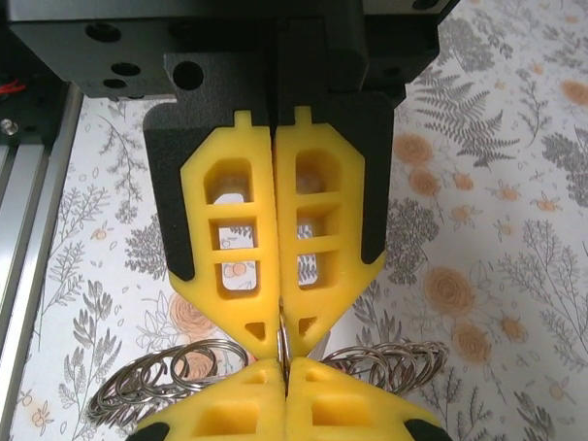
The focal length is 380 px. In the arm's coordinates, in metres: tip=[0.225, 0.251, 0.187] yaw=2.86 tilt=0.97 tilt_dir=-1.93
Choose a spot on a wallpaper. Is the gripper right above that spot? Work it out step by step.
Wallpaper: at (485, 274)
Where the gripper would land: (255, 426)
Gap right in the picture ≈ 0.187 m
Gap up in the picture ≈ 0.108 m
Picture right, in the arm's axes = (cos(yaw), sin(yaw)) = (cos(2.86), sin(2.86)) = (-0.961, 0.278)
Picture up, in the arm's axes = (-sin(yaw), cos(yaw)) = (-0.278, -0.961)
Move = gap right * picture right + gap up * picture up = 0.187 * (-0.961, 0.278) + 0.108 * (-0.278, -0.961) = (-0.210, -0.052) m
New position = tip + move = (0.225, 0.251) + (-0.210, -0.052) = (0.015, 0.199) m
Distance to move = sqrt((-0.210)^2 + (-0.052)^2) = 0.216 m
Lined up (within 0.02 m)? 0.216 >= 0.02, so no
